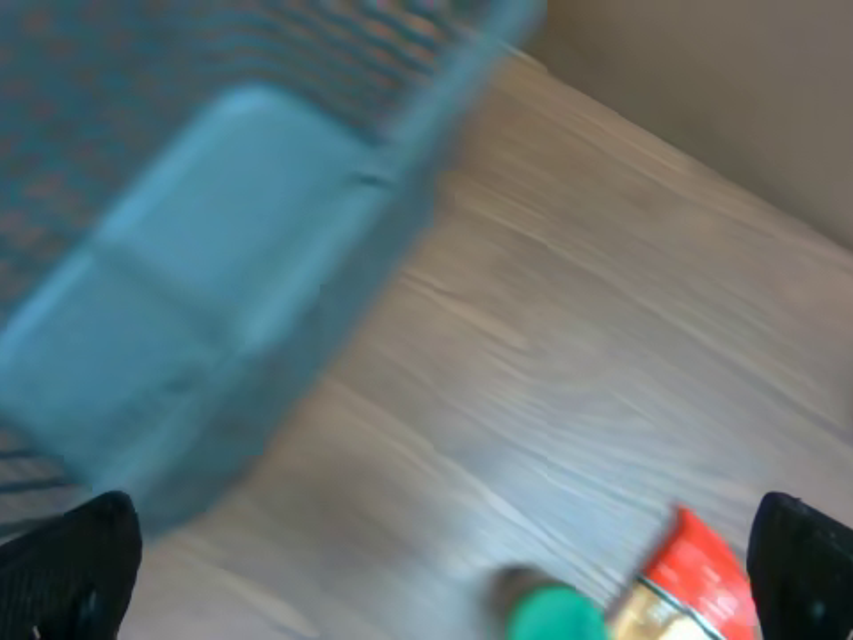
**From the tips of the fingers, how far forward along the approach axis is the green lid at [558, 614]? Answer in a sentence.**
Looking down the gripper's axis, the fingertips are behind the green lid at [558, 614] by 18 centimetres.

**hmm, the green lid at [558, 614]... left of my hand or right? Answer in a sentence.**
Relative to the end effector, the green lid at [558, 614] falls on the right.

**The green lid at [558, 614] - up or down from the tool axis in the wrist image? Answer in a sentence.**
As shown by the wrist cam, the gripper reaches the green lid at [558, 614] in aim by moving down.

